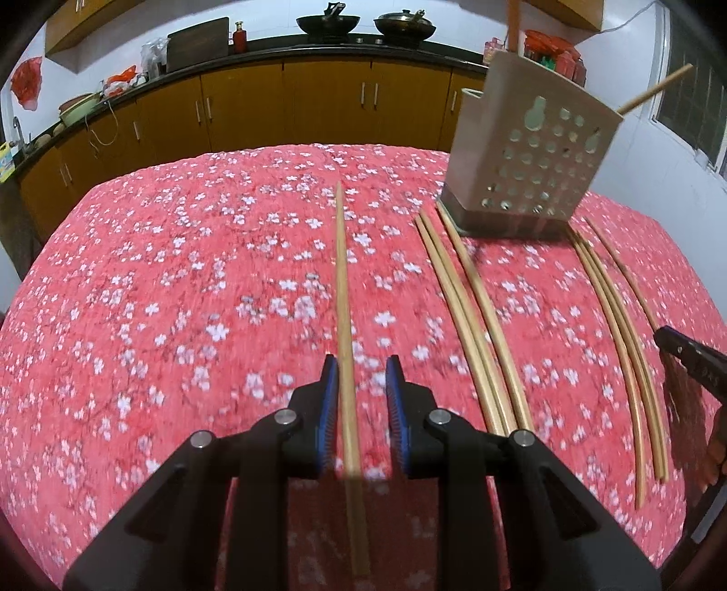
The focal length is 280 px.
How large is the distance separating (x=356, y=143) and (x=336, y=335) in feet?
4.25

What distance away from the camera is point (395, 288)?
16.5cm

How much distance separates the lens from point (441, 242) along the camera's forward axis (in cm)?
19.1

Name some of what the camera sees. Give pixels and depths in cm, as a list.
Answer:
- beige perforated utensil holder [532, 159]: 15.2 cm
- single chopstick [343, 282]: 16.5 cm
- red floral tablecloth [182, 296]: 14.9 cm

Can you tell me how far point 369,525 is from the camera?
0.09 m

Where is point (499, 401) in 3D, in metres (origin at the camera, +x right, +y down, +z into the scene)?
(0.068, 0.052, 0.120)

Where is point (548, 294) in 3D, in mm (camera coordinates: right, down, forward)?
(135, -1, 172)

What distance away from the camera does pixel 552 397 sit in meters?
0.12

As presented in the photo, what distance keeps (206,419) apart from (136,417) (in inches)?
1.76

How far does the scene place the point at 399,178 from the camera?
253mm

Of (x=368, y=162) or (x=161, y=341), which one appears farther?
(x=368, y=162)

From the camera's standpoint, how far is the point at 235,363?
0.13 m

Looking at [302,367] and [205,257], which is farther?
[205,257]

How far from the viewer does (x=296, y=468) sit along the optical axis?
2.51 inches

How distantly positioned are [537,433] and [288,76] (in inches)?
52.45

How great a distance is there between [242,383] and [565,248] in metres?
0.28

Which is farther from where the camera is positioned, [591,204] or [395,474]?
[591,204]

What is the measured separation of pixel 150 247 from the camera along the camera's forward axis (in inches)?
6.88
